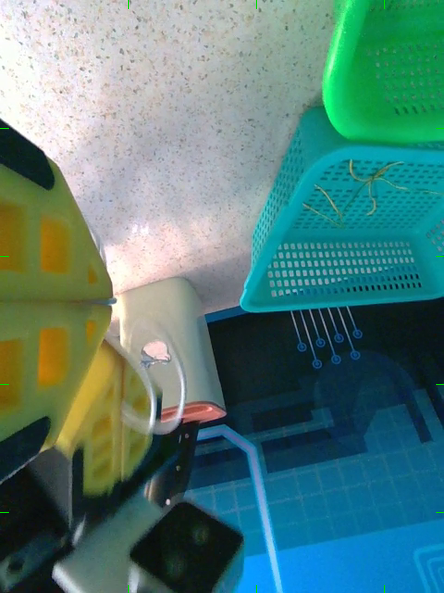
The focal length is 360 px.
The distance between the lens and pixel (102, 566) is 15.9 centimeters.
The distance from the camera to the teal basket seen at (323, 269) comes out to 51.4 centimeters.
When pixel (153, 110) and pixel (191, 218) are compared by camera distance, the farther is pixel (191, 218).
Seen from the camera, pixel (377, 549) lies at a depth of 54.1 centimeters.
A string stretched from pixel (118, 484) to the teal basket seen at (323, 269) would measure 41.8 centimeters.
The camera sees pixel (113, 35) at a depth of 26.3 centimeters.
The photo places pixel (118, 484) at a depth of 16.4 centimeters.
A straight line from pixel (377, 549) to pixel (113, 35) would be 71.4 centimeters long.
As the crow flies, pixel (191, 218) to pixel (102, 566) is 36.5 centimeters.
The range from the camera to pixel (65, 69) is 27.6 centimeters.
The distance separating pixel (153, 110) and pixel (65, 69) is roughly 7.5 centimeters.
